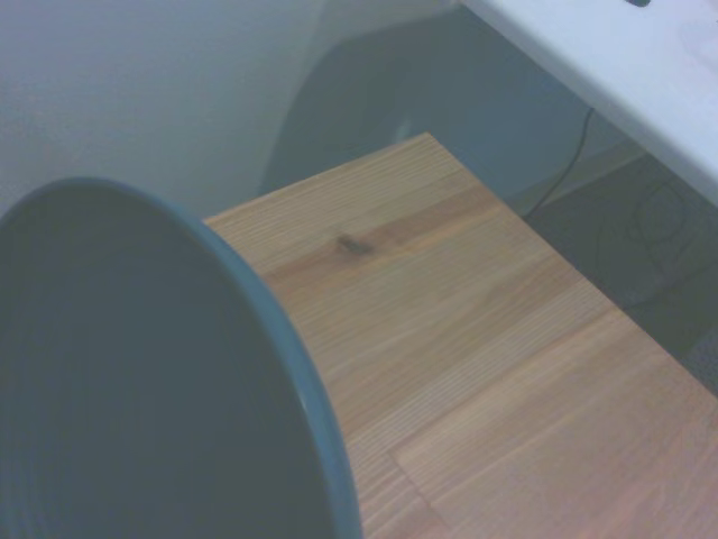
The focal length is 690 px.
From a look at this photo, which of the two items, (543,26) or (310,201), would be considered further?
(543,26)

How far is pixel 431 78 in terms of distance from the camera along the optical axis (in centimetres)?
93.6

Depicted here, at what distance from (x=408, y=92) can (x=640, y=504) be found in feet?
2.265

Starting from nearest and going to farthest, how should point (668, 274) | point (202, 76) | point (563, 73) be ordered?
point (563, 73)
point (202, 76)
point (668, 274)

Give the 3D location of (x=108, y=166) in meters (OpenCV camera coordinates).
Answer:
(-0.262, -0.112, 0.732)

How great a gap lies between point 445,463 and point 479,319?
3.68 inches

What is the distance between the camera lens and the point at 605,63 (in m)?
0.600

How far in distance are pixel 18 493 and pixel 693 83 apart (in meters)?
0.599

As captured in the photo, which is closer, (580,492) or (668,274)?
(580,492)

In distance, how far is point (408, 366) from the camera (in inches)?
14.59

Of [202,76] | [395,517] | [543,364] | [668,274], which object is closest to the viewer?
[395,517]

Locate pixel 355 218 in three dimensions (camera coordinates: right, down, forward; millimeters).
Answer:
(-1, -34, 432)

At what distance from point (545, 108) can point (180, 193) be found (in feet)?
2.178

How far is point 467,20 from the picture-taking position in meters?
0.890

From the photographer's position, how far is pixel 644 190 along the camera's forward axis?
1551 mm

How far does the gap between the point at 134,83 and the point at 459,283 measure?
42.6 centimetres

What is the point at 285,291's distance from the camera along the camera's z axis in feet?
1.271

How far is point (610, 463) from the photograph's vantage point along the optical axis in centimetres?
35.5

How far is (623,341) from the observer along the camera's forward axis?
0.407 meters

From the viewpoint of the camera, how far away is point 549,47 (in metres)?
0.599

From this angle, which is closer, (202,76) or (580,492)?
(580,492)

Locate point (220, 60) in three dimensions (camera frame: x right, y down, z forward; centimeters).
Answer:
(-14.0, -21.9, 71.3)

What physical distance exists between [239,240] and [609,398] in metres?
0.226
